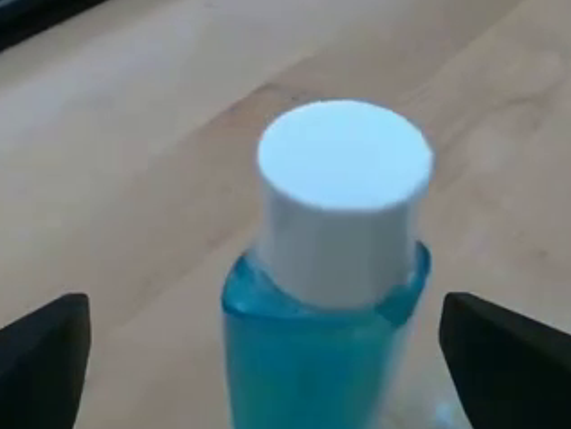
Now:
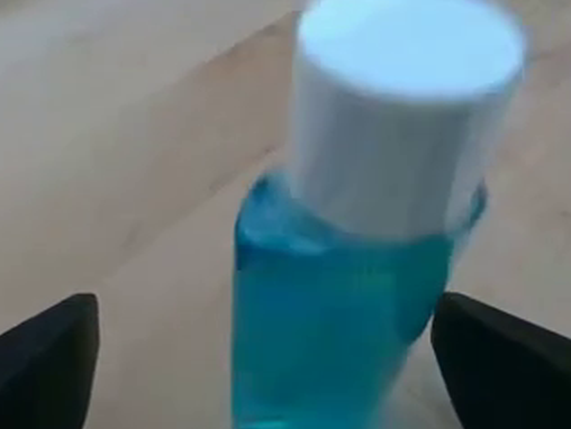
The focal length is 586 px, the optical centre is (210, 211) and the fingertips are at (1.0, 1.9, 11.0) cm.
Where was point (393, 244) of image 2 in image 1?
[350, 310]
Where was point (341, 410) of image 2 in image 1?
out of view
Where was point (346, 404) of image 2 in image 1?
out of view
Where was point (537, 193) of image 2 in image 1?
[513, 234]
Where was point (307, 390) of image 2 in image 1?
[291, 427]
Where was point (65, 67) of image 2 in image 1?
[81, 130]
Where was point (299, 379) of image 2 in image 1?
[284, 418]
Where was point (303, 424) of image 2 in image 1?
out of view
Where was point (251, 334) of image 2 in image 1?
[239, 382]
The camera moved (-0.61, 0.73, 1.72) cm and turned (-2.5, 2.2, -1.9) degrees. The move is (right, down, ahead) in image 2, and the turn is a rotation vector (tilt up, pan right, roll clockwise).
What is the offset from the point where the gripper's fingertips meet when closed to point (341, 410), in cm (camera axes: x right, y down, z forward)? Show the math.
In image 1: out of view, so can't triangulate
Depth ≈ 10.0 cm
Right of the camera = (x - centre x) · depth / focal length = (341 - 210) · 10.0 / 586 = 2.2 cm
Down from the camera = (y - centre y) · depth / focal length = (410 - 211) · 10.0 / 586 = 3.4 cm
From the fingertips = (right, down, depth) - fingertips = (2.2, 3.4, 10.0) - (1.0, 1.9, 11.0) = (1.2, 1.5, -1.0) cm
If I closed now, would that point be between the fingertips? maybe
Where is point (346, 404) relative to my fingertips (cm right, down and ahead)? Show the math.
In image 1: out of view, so can't triangulate
Depth ≈ 9.9 cm
Right of the camera = (x - centre x) · depth / focal length = (346 - 210) · 9.9 / 586 = 2.3 cm
Down from the camera = (y - centre y) · depth / focal length = (404 - 211) · 9.9 / 586 = 3.3 cm
From the fingertips = (right, down, depth) - fingertips = (2.3, 3.3, 9.9) - (1.0, 1.9, 11.0) = (1.3, 1.4, -1.1) cm
If I closed now, would that point be between the fingertips? yes
